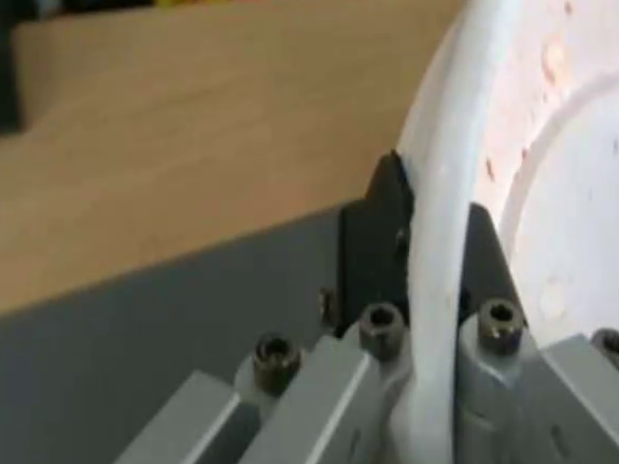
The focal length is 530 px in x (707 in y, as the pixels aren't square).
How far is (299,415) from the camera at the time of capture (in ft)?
0.27

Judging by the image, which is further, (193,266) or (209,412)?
(193,266)

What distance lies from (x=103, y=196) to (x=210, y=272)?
12.0 centimetres

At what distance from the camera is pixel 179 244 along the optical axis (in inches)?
20.41

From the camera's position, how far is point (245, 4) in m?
0.69

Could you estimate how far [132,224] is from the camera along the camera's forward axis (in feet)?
1.70

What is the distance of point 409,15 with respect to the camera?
742 mm

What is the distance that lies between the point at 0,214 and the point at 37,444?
169 mm

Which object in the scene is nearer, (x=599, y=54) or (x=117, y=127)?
(x=599, y=54)

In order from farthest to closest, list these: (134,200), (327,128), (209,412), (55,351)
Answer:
(327,128), (134,200), (55,351), (209,412)

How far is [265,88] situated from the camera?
628 millimetres

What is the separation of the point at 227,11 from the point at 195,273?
0.950 feet

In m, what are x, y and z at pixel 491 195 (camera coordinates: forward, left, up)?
(0.171, -0.061, 0.009)

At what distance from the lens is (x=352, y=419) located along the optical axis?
85mm

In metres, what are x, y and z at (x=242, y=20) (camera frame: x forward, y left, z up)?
(0.671, 0.084, 0.203)

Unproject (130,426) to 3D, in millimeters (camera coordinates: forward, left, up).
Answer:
(441, 142, -117)

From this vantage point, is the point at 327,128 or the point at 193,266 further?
the point at 327,128

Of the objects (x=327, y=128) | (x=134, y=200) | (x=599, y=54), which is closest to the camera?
(x=599, y=54)

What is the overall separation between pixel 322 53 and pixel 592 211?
52.9cm

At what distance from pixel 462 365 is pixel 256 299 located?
418mm

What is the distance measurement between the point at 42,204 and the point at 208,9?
10.89 inches

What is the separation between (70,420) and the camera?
1.429ft

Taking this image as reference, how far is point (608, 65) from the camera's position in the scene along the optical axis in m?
0.18
